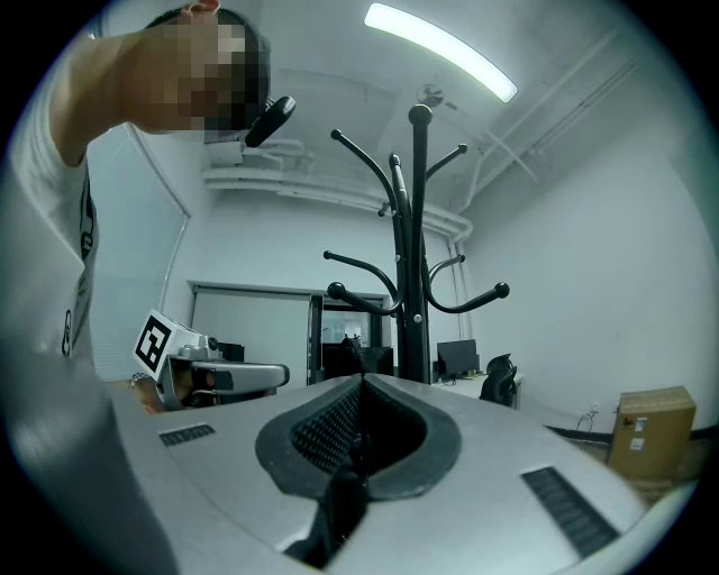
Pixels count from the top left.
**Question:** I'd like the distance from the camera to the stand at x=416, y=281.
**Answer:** Its depth is about 24 cm.

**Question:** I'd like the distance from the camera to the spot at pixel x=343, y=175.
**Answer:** Its depth is about 211 cm.

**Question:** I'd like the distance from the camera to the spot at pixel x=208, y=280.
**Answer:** Its depth is about 140 cm.

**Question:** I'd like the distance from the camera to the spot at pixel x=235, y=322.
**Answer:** Its depth is about 147 cm.

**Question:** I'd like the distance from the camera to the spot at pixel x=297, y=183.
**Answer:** Its depth is about 163 cm.

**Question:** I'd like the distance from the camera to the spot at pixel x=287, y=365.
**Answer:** Its depth is about 154 cm.

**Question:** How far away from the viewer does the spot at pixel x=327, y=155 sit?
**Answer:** It's 191 cm away.

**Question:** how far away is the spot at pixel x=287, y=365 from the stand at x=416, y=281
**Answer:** About 175 cm, straight-line.

